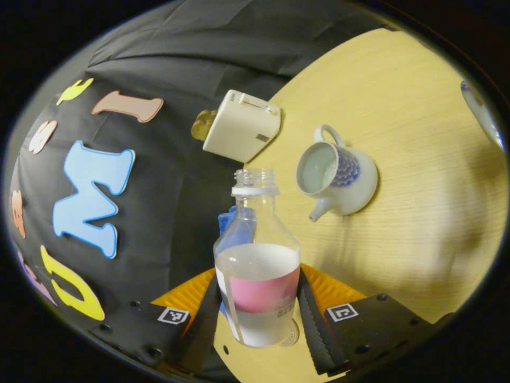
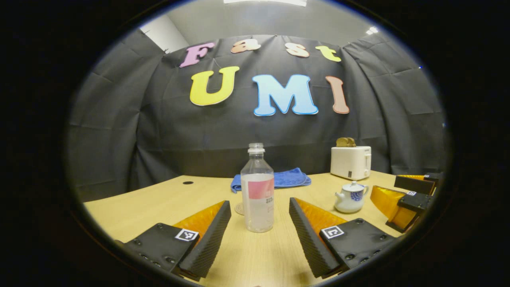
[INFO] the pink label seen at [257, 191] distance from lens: 8.3 inches
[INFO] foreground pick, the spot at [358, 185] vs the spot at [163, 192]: the spot at [358, 185]
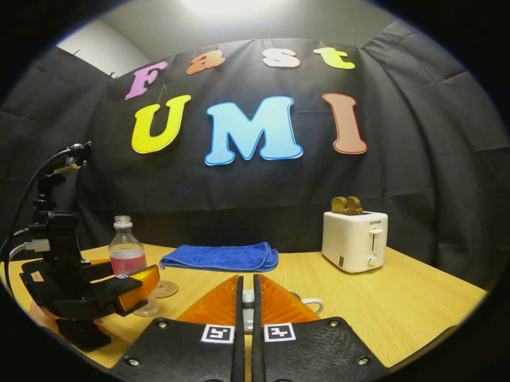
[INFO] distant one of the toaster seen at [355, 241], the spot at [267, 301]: the toaster seen at [355, 241]
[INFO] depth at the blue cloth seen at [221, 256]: 20.1 inches
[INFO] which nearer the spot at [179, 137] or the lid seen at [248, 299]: the lid seen at [248, 299]
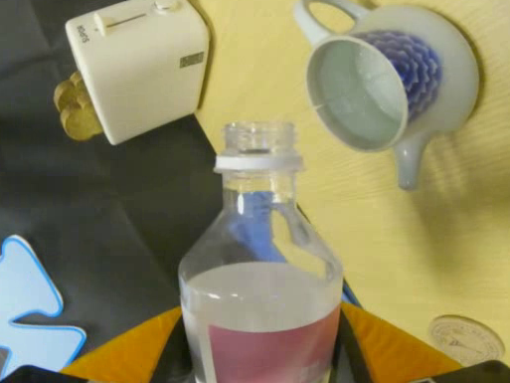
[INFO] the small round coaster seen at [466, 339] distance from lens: 10.4 inches
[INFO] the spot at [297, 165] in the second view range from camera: 26.5 inches
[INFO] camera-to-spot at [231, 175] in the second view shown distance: 27.5 inches
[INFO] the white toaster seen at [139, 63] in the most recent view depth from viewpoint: 12.8 inches
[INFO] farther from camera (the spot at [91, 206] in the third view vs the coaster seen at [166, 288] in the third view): the spot at [91, 206] in the third view
